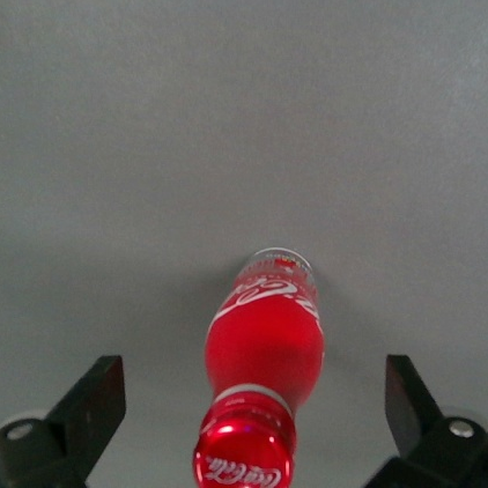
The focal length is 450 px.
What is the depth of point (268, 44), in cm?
28.9
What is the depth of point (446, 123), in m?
0.293
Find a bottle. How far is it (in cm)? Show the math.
Location: (264, 340)
Endpoints: (206, 364), (317, 376)
Apparent size = √((317 - 206)² + (376 - 364)²) = 112 px
Physical size ≈ 4.8 cm
Distance from the camera = focal length · physical size / apparent size = 450 · 4.8 / 112 = 19.3 cm
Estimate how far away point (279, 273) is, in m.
0.241
